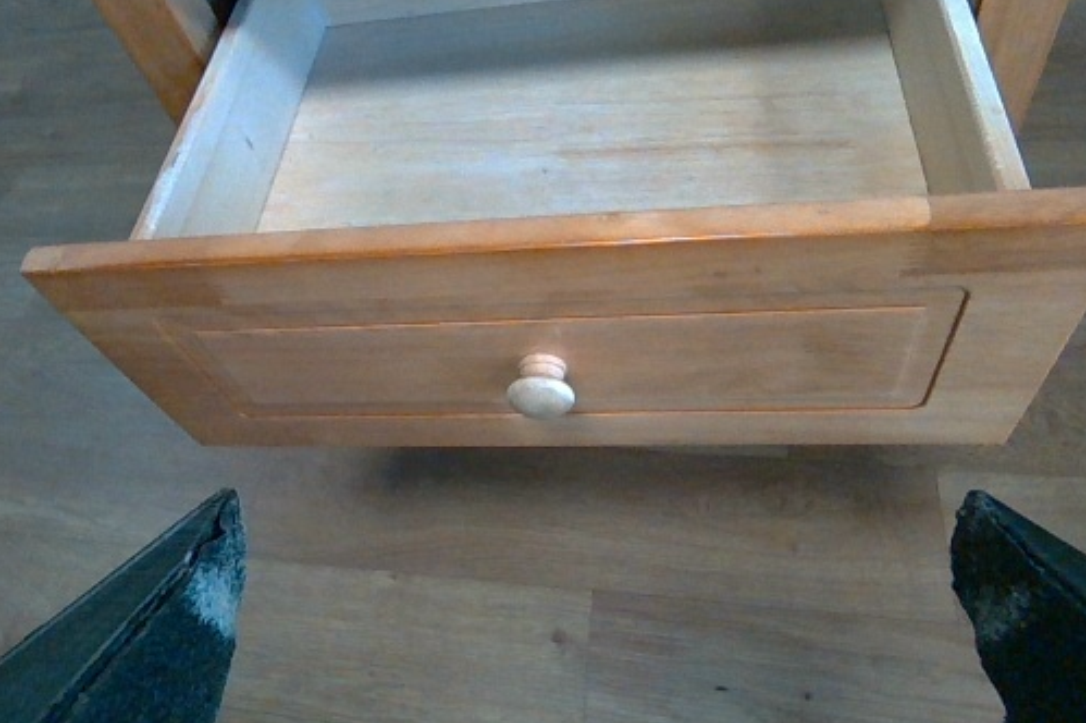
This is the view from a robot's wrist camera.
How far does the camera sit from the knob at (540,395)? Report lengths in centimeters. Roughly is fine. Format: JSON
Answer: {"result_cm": 32}
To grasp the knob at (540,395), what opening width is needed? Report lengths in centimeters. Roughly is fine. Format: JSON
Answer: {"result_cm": 2}
